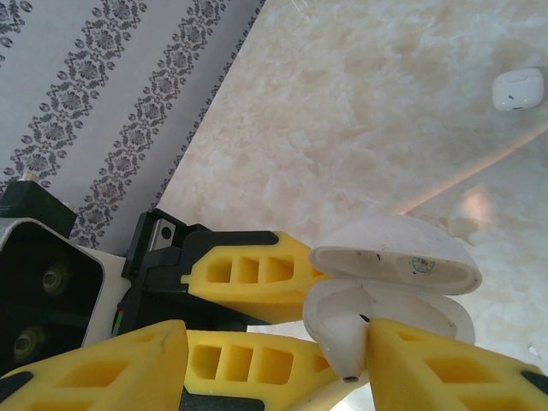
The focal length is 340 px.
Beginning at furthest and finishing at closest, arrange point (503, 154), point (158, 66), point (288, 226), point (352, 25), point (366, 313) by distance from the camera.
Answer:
1. point (158, 66)
2. point (352, 25)
3. point (288, 226)
4. point (503, 154)
5. point (366, 313)

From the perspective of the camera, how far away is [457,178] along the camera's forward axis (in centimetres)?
38.0

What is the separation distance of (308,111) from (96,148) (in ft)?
1.31

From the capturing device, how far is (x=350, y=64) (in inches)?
20.39

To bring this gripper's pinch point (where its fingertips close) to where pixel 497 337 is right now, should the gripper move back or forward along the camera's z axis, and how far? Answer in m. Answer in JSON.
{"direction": "forward", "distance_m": 0.223}

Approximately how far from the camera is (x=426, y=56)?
1.476 feet

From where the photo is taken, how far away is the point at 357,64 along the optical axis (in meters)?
0.51

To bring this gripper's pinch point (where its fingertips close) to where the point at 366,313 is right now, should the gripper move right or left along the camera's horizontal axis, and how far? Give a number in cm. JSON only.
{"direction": "right", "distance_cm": 2.6}

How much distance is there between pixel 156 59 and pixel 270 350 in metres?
0.67

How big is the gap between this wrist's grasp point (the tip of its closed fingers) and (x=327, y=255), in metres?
0.03

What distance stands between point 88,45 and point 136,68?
0.09 metres

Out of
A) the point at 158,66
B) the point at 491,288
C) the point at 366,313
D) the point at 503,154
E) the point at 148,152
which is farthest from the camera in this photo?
the point at 148,152

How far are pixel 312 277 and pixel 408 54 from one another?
456 millimetres

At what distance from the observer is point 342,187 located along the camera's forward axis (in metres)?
0.46

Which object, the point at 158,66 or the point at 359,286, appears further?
the point at 158,66

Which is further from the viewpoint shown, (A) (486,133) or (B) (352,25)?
(B) (352,25)

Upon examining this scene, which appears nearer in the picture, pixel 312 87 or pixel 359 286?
pixel 359 286

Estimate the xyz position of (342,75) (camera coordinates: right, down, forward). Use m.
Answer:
(0.105, -0.207, 0.521)

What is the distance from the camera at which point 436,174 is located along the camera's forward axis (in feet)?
1.30

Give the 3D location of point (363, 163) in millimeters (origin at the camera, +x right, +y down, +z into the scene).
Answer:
(120, -62, 453)

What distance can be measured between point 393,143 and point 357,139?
0.168 ft

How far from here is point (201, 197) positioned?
614 millimetres

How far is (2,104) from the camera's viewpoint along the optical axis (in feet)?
1.67

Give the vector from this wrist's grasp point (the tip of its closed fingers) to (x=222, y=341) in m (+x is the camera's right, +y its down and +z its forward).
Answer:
(-0.020, 0.013, 0.031)

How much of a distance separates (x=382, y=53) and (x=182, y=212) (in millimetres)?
428

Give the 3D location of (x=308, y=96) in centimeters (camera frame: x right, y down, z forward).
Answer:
(5.6, -18.3, 54.7)

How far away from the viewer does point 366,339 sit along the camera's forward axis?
0.297ft
